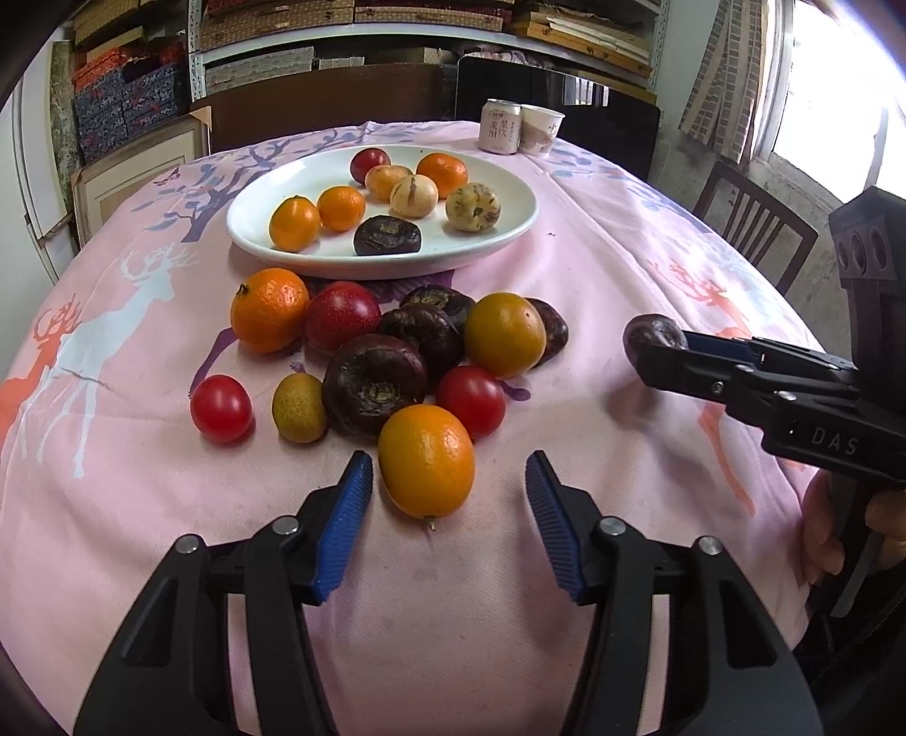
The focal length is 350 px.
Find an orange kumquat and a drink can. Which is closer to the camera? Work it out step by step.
Orange kumquat: pixel (426, 460), depth ~ 10.8 cm
Drink can: pixel (500, 126), depth ~ 43.5 cm
Depths: 10.8 < 43.5
Answer: orange kumquat
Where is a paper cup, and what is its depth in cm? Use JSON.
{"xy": [541, 129], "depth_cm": 44.0}
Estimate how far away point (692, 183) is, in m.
1.136
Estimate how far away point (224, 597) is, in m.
0.060
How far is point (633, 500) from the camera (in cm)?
12.9
